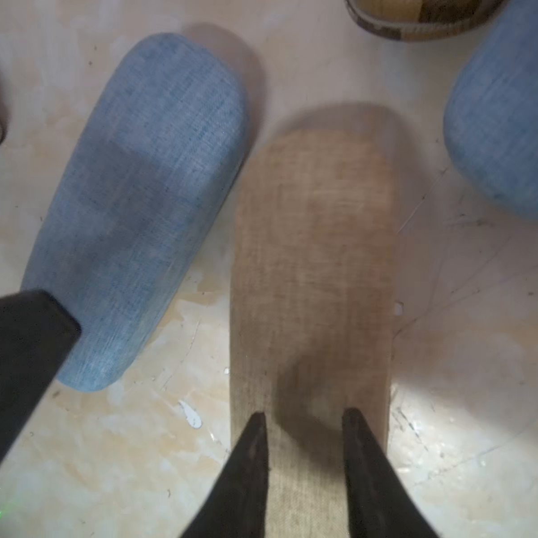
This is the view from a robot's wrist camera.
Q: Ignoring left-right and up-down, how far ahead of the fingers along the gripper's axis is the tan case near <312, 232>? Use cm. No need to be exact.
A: About 3 cm, forward only.
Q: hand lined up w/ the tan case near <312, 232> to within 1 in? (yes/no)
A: no
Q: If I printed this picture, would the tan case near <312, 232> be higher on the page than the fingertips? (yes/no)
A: Yes.
